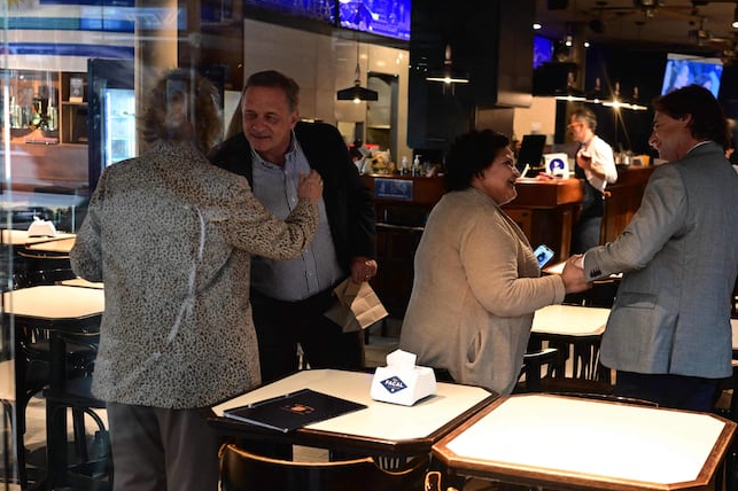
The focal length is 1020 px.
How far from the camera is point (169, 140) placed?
3187mm

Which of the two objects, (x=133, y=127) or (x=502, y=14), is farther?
(x=502, y=14)

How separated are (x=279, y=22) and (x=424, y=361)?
3929 mm

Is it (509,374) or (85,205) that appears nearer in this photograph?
(509,374)

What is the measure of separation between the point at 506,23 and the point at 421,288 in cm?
843

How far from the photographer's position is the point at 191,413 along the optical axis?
3149 mm

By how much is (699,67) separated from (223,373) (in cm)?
1895

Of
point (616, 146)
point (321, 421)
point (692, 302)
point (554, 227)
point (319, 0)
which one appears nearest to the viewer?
point (321, 421)

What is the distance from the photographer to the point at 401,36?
11661 mm

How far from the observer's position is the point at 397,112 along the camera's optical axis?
11648 millimetres

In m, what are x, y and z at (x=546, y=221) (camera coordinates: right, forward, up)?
(1.78, 10.23, 0.24)

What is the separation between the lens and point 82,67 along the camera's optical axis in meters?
4.65

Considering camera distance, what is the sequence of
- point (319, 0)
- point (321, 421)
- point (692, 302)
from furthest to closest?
point (319, 0) → point (692, 302) → point (321, 421)

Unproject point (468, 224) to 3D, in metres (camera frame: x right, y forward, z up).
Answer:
(0.35, 3.61, 0.07)

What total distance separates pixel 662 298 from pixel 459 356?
752 millimetres

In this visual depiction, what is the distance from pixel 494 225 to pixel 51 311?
1.92 metres

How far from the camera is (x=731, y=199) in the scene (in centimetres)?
362

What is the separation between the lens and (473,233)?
3.60 meters

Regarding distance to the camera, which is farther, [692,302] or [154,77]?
[154,77]

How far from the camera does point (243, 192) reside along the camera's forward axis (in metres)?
3.14

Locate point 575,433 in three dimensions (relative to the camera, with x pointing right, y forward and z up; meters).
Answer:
(0.55, 2.73, -0.50)

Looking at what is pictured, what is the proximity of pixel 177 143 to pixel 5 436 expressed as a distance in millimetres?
1843

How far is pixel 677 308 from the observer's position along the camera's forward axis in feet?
11.9
